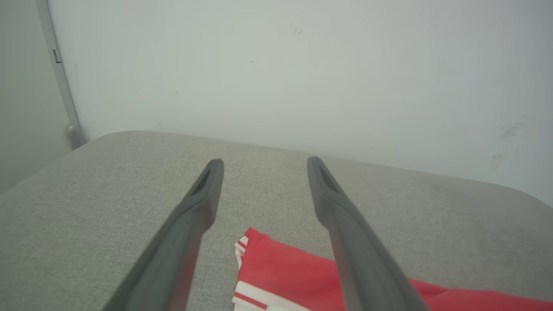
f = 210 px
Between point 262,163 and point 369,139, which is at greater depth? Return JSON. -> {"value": "point 369,139"}
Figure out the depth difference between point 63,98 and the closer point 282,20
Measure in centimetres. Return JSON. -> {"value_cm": 9.5}
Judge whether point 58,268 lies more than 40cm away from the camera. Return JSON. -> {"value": false}
